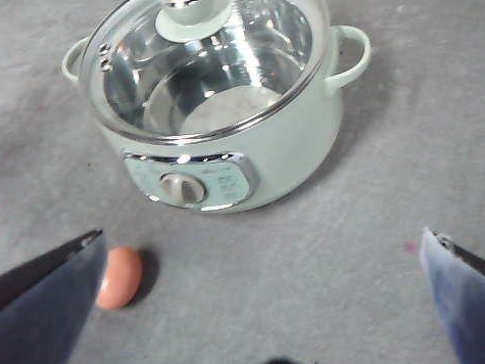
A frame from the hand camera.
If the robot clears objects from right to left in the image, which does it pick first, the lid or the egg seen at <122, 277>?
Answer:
the lid
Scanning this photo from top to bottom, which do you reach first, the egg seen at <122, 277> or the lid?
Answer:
the lid
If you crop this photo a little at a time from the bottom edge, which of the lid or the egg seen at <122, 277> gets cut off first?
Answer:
the egg
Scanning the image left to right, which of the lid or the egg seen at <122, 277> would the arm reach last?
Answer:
the lid
